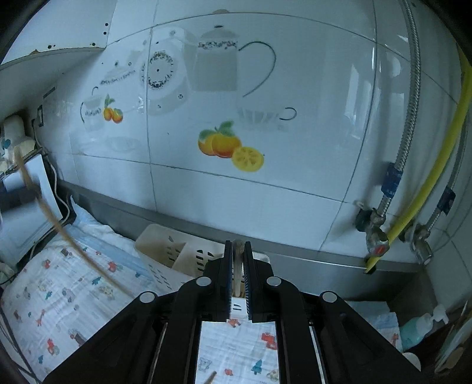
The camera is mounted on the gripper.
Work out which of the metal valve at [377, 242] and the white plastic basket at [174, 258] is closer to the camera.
the metal valve
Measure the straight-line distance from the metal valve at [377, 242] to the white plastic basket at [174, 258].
321 mm
